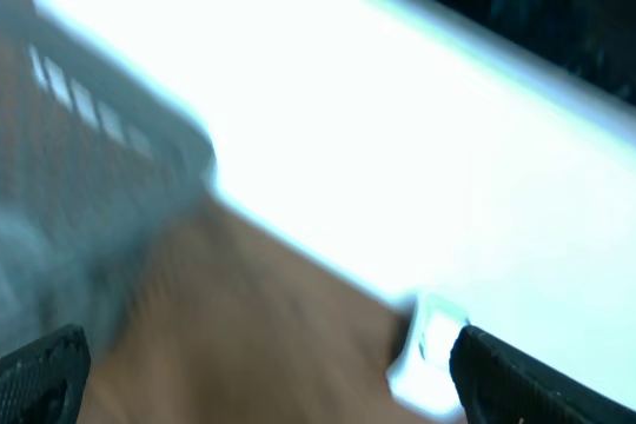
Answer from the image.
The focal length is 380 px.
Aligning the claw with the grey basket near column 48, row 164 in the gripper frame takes 218mm to the left and 52mm down.
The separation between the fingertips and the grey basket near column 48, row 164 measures 368mm.
